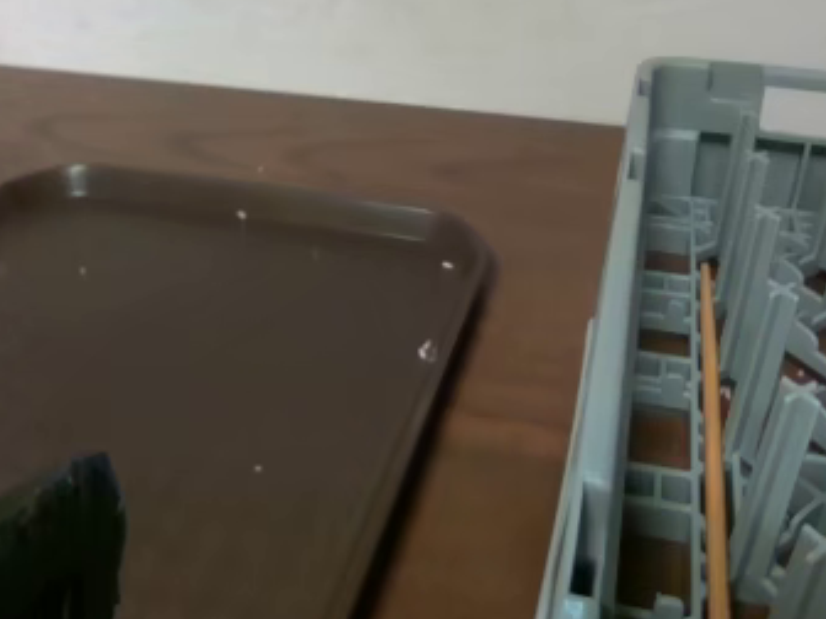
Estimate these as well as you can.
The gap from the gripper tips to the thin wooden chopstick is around 185 mm.
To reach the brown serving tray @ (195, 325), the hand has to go left.
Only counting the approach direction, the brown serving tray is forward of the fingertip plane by 262 mm.
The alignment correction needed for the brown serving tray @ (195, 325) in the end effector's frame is 149 mm left and 134 mm down.
